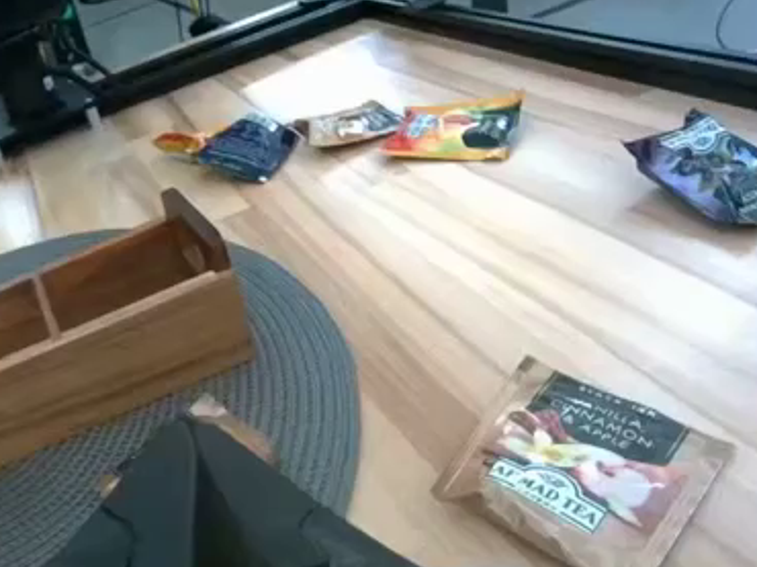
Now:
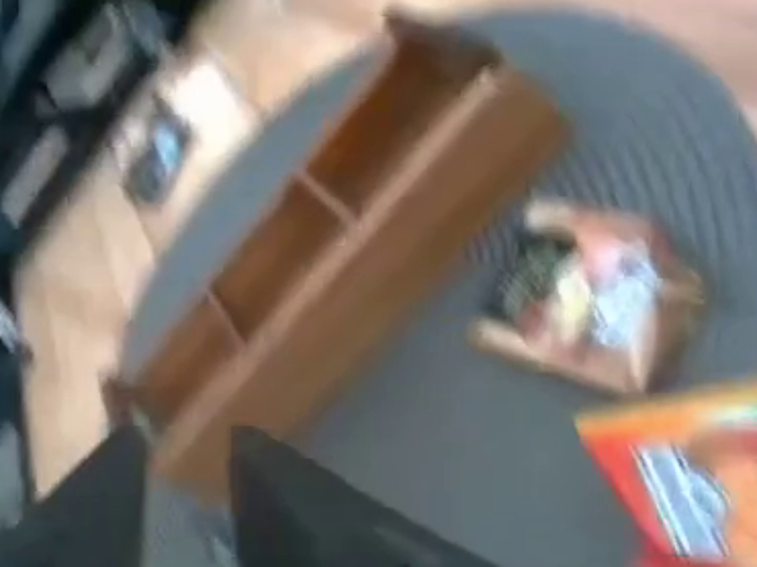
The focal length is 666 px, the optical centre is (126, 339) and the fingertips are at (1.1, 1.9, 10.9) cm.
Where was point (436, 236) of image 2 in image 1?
[116, 382]
